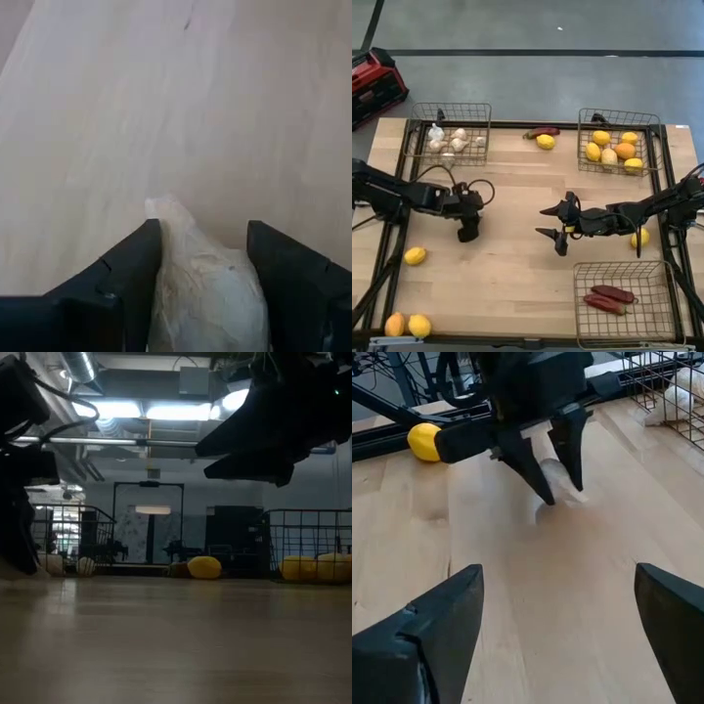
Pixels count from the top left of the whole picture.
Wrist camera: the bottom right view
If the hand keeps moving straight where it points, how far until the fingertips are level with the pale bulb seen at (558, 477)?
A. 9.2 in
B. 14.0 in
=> A
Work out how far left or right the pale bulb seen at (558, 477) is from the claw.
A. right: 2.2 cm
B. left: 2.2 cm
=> A
